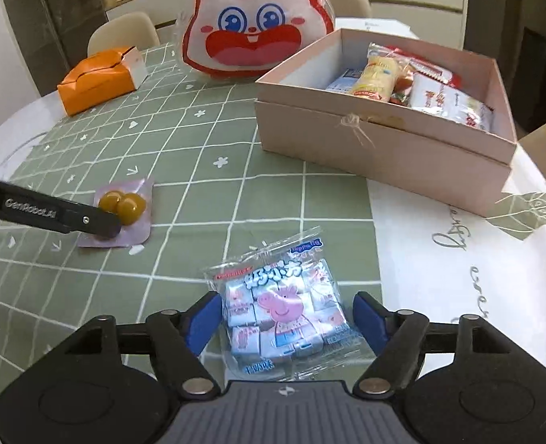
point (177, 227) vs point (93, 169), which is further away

point (93, 169)

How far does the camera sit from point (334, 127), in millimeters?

208 millimeters

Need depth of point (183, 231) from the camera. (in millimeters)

215 millimeters

